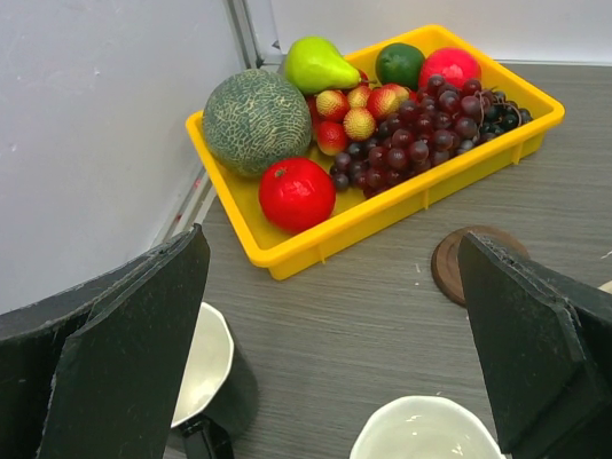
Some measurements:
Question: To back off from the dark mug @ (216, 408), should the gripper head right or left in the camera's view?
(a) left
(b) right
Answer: b

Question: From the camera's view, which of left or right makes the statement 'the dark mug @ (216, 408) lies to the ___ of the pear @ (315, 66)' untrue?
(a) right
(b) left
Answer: a

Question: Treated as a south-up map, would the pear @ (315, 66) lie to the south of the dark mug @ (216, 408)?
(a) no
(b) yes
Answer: b

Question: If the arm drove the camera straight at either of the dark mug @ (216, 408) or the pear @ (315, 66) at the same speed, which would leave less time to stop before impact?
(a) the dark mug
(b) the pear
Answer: a

